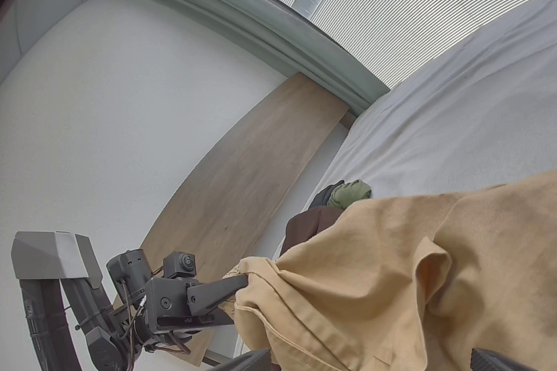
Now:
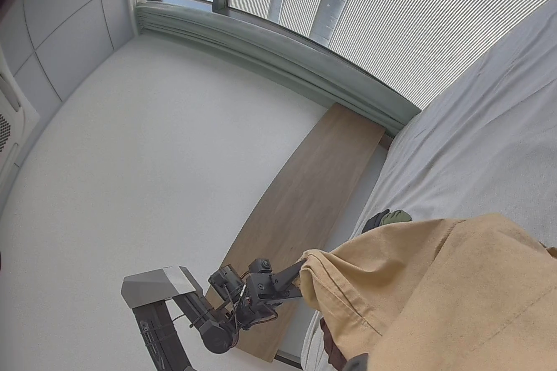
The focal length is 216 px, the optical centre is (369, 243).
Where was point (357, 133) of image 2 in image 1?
[318, 106]
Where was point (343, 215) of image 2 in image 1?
[291, 194]
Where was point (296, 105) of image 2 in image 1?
[255, 70]
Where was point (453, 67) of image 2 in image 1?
[433, 48]
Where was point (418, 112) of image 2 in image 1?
[388, 91]
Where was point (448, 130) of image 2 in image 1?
[423, 98]
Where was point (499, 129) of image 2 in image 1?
[494, 85]
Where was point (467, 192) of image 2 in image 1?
[452, 150]
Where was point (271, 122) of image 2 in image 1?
[223, 84]
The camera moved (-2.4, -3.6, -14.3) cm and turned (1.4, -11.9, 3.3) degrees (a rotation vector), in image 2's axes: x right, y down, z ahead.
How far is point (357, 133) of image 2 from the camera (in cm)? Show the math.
In image 1: (318, 106)
Lens distortion: too large to triangulate
Depth ≈ 127.2 cm
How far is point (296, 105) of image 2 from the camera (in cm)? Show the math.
In image 1: (255, 70)
Lens distortion: too large to triangulate
Depth ≈ 124.4 cm
